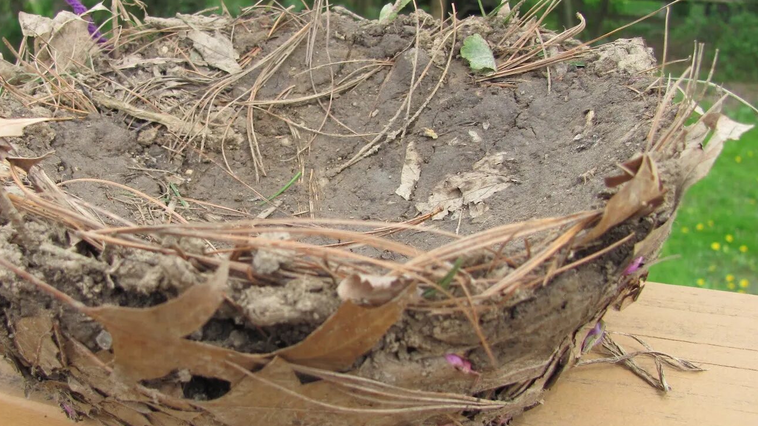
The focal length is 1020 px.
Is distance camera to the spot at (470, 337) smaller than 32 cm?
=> yes
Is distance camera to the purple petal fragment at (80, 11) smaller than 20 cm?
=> no
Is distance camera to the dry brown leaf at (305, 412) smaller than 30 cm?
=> yes
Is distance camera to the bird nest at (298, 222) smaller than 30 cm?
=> yes
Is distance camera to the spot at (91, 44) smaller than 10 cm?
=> no
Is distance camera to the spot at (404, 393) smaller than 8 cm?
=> no
